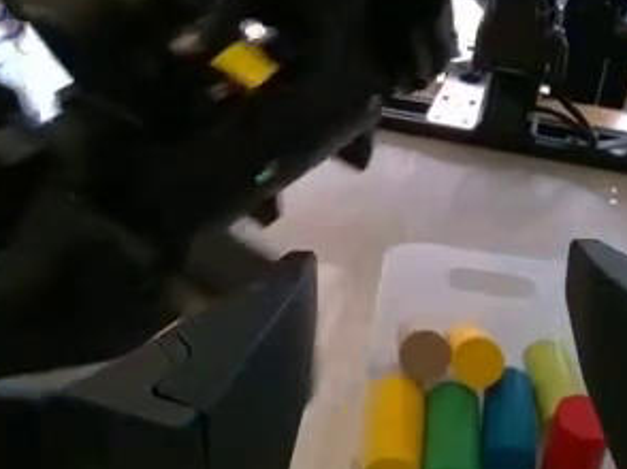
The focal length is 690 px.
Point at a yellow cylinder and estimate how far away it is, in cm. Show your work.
Pixel: (393, 435)
Endpoints: (365, 434), (422, 438)
Size in pixels = sqrt((422 - 365)**2 + (438 - 434)**2) = 57 px
Real size ~ 3.1 cm
Depth = focal length * real size / size in pixels = 690 * 3.1 / 57 = 37.5 cm
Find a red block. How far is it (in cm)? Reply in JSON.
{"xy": [572, 457], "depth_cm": 34.1}
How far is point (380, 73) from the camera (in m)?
0.271
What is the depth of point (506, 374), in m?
0.406
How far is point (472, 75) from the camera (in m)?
0.870
